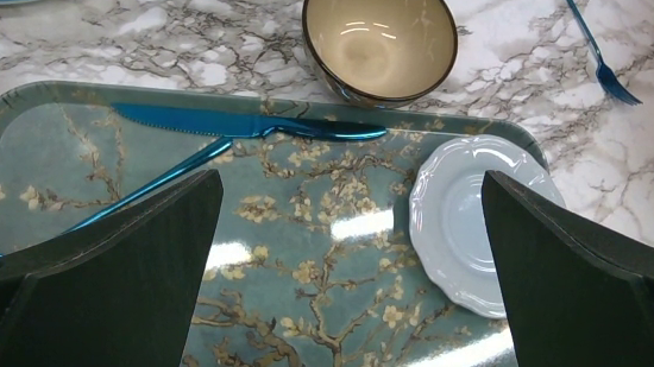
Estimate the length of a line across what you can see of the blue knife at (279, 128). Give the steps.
True size ≈ 20.2 cm
Opposite edges: (123, 115), (379, 137)
Size in the image = √((379 − 123)² + (137 − 115)²) = 257 px
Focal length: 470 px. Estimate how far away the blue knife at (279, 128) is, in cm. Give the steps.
Depth = focal length × true size ÷ size in the image = 470 × 20.2 ÷ 257 = 36.9 cm
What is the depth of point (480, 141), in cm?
40.6
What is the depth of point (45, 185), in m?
0.32
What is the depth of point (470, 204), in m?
0.39
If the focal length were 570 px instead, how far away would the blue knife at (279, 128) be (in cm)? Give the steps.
Depth = focal length × true size ÷ size in the image = 570 × 20.2 ÷ 257 = 44.8 cm
